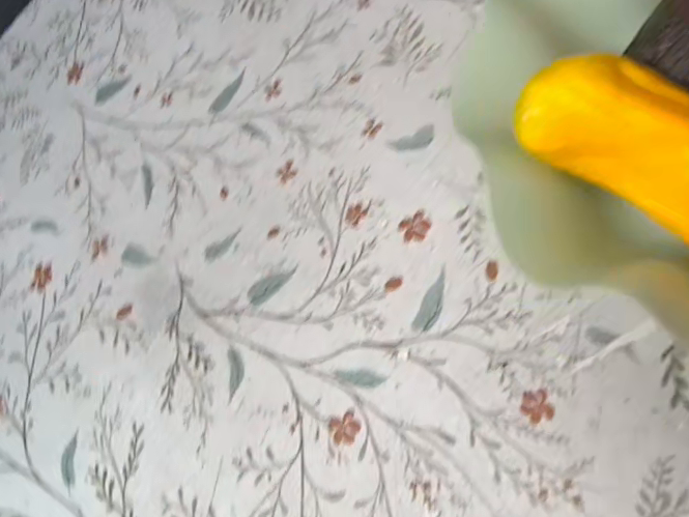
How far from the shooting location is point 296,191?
390 millimetres

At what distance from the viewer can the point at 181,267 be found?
40.8 cm

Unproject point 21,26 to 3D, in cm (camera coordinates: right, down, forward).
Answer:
(-26.7, -18.3, 61.2)

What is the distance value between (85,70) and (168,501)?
0.32 meters

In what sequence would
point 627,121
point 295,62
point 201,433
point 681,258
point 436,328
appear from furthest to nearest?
point 295,62, point 201,433, point 436,328, point 681,258, point 627,121

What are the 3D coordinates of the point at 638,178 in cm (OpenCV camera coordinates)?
(10.6, -2.7, 24.0)

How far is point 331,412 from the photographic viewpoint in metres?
0.32

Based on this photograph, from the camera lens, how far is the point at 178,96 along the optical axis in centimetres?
47.4

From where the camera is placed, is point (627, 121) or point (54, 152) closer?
point (627, 121)

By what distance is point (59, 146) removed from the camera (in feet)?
1.68

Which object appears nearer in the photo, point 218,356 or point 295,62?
point 218,356

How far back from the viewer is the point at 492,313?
30.5cm

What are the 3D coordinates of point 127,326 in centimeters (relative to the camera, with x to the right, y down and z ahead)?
(-11.9, 3.5, 40.8)

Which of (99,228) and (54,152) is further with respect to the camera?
(54,152)

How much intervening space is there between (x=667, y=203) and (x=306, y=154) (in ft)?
0.70

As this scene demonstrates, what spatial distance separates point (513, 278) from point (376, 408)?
0.269ft

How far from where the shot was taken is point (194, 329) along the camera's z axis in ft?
1.26

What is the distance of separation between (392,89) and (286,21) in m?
0.11

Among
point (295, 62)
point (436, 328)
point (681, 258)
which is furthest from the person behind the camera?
point (295, 62)

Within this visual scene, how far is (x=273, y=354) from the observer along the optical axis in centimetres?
35.4

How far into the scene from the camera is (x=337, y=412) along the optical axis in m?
0.32

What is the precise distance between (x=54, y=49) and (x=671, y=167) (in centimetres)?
49.8

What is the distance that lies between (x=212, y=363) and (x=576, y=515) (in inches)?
7.67
